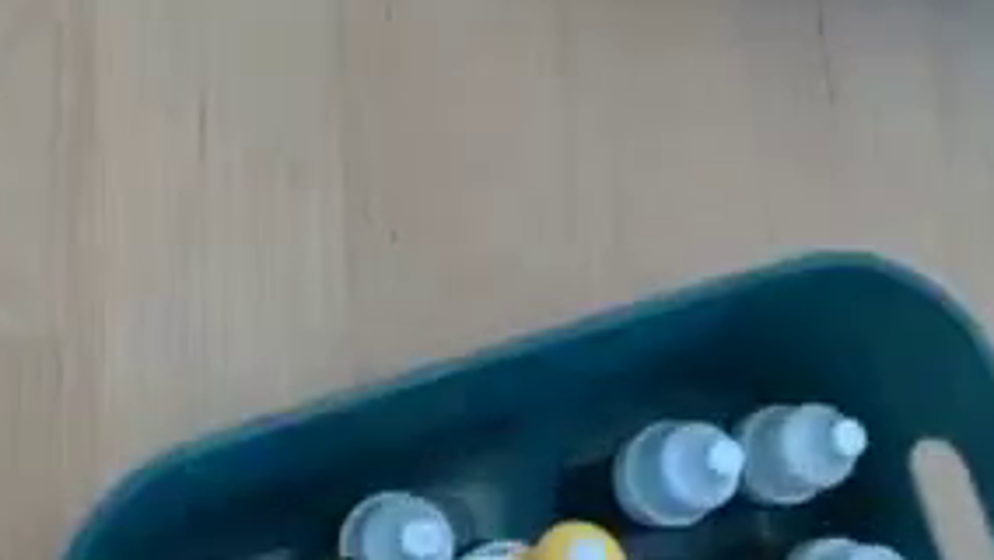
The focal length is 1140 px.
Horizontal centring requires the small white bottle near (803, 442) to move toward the left.
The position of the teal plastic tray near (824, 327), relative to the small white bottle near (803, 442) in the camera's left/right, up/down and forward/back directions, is 0.4 centimeters to the right, 2.0 centimeters up and 0.0 centimeters forward.
